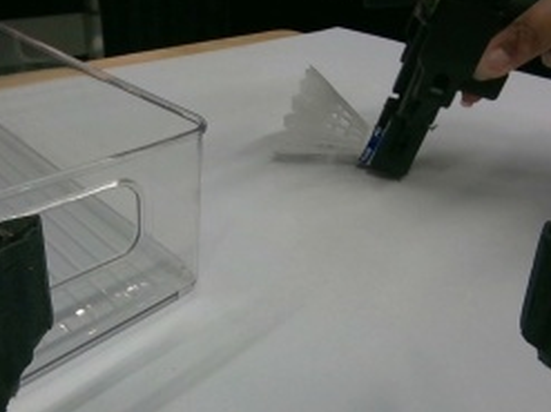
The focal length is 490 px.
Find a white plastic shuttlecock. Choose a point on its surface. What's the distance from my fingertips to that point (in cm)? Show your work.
Where the fingertips would meet: at (282, 250), depth: about 11.4 cm
White plastic shuttlecock: at (324, 134), depth: about 33.3 cm
Ahead = object depth - fingertip depth = 33.3 - 11.4 = 21.9 cm
Right of the fingertips: about 4.8 cm
Down from the fingertips: about -6.5 cm
Distance = sqrt(ahead^2 + right^2 + down^2) = sqrt(21.9^2 + 4.8^2 + (-6.5)^2) = 23.3 cm
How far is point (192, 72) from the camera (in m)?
0.493
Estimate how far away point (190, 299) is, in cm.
21.6
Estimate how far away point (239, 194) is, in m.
0.296
